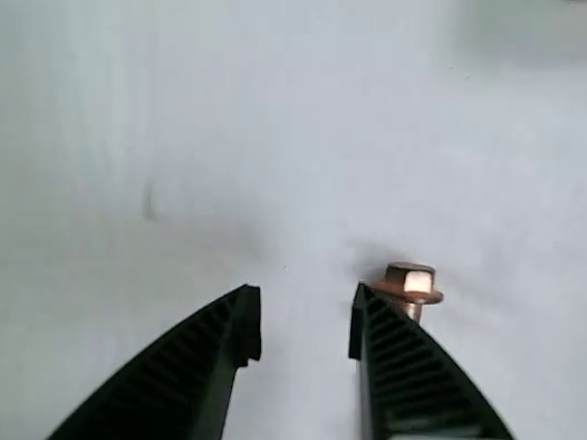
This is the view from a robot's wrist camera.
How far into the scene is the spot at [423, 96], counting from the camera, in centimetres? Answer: 16.4 cm
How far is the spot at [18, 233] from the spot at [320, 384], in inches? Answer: 4.5 in
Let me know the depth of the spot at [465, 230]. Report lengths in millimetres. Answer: 161 mm
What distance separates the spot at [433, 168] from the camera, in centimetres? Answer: 16.3 cm
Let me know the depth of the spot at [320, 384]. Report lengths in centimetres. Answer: 16.3 cm
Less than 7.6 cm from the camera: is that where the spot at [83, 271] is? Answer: No
